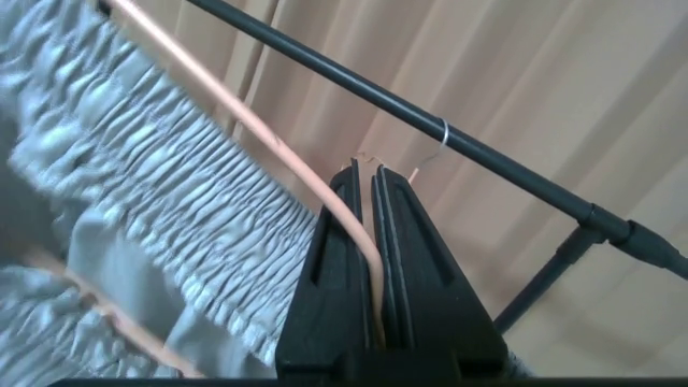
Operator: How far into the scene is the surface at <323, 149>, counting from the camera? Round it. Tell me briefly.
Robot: Looks like 0.70 m.
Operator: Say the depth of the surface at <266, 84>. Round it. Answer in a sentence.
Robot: The depth is 0.68 m.
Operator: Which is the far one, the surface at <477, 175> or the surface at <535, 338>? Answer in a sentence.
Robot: The surface at <535, 338>, it's more distant.
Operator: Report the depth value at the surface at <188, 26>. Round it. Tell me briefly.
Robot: 0.66 m, roughly.
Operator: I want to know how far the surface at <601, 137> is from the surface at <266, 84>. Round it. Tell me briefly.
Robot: Straight line: 0.59 m.
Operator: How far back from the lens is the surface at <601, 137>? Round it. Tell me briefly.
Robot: 0.55 m, roughly.
